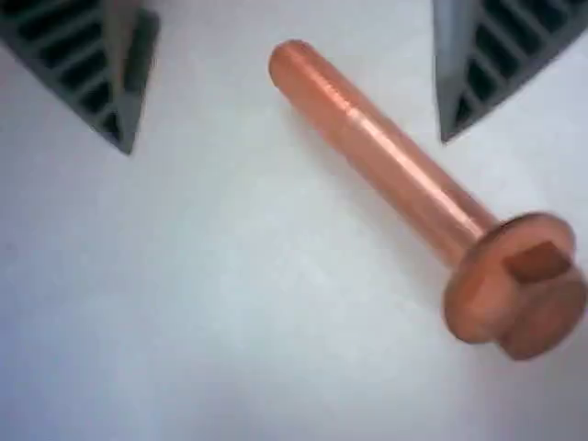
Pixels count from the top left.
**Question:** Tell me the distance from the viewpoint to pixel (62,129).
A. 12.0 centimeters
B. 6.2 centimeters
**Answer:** A

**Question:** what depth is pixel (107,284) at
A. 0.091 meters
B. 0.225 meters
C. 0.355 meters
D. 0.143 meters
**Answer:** D

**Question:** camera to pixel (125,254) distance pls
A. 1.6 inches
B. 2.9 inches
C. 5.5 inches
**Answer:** C

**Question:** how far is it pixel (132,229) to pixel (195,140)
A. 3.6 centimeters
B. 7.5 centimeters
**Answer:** A

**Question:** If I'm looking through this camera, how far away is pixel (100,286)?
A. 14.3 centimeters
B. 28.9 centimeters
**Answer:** A

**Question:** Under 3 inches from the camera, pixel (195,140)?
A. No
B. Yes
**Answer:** A

